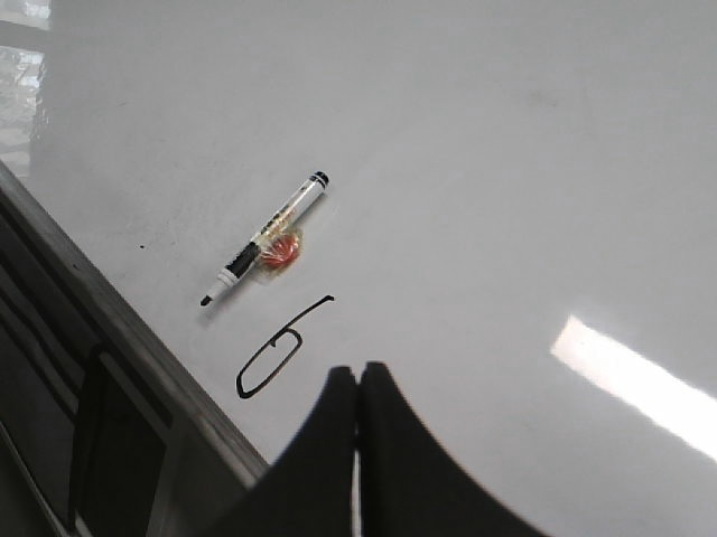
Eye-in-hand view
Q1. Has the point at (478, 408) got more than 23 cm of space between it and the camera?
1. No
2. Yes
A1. 2

